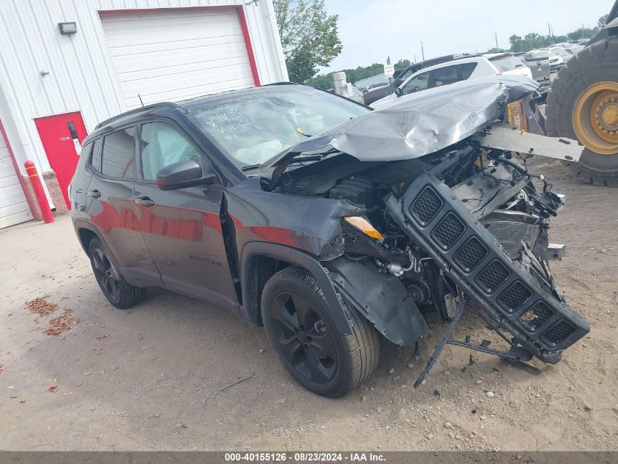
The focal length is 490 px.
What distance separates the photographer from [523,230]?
3058 mm

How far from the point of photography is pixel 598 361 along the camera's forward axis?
9.33 feet

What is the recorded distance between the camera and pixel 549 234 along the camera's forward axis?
4.88m

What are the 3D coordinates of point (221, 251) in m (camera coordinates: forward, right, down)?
(3.41, -0.61, 0.13)

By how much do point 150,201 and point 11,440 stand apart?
76.6 inches

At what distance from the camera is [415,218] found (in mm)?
2758

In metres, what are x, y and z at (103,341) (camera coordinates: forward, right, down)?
(4.76, -2.00, 1.07)

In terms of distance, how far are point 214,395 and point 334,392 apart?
0.93 meters

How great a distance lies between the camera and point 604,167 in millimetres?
5846

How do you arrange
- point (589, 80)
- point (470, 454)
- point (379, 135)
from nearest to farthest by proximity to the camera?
point (470, 454) → point (379, 135) → point (589, 80)

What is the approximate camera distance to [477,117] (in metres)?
2.99

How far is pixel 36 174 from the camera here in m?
11.1

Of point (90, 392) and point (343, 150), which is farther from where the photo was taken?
point (90, 392)

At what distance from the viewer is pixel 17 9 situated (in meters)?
10.8

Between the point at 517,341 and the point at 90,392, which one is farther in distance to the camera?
the point at 90,392

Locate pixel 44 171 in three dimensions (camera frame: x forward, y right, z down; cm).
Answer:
(1146, -622, -143)

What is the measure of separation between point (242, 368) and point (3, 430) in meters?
1.77

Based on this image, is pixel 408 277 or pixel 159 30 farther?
pixel 159 30

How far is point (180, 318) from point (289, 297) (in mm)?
2171

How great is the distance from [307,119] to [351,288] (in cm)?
183

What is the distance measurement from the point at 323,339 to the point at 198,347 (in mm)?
1673

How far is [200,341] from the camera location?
13.9ft

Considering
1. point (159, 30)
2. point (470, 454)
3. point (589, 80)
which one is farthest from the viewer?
point (159, 30)
